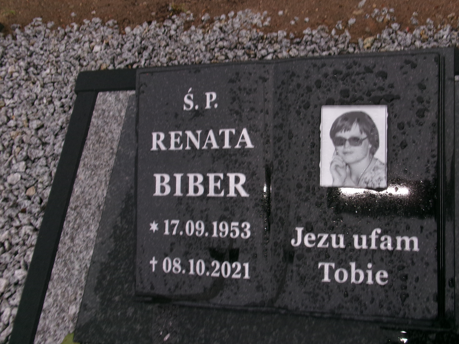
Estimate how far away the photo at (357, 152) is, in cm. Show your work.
Endpoints: (354, 106), (354, 187)
True size: about 10.5 cm
Apparent size = 187 - 106 = 81 px
Focal length: about 430 px
Depth = focal length * true size / apparent size = 430 * 10.5 / 81 = 55.7 cm
